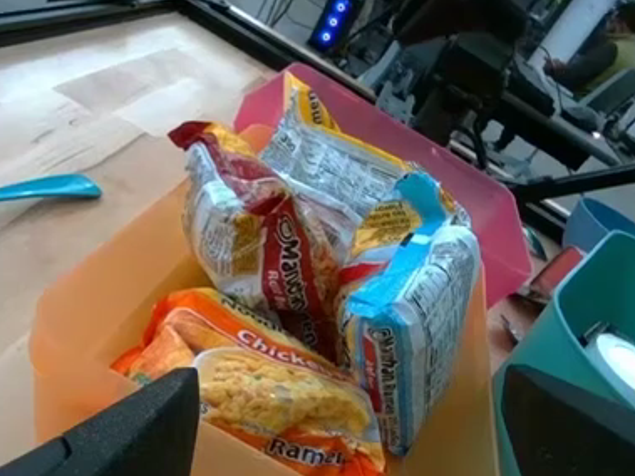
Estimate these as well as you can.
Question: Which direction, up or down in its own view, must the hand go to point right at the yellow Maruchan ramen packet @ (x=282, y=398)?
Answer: down

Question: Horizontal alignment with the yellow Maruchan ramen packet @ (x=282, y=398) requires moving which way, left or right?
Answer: left

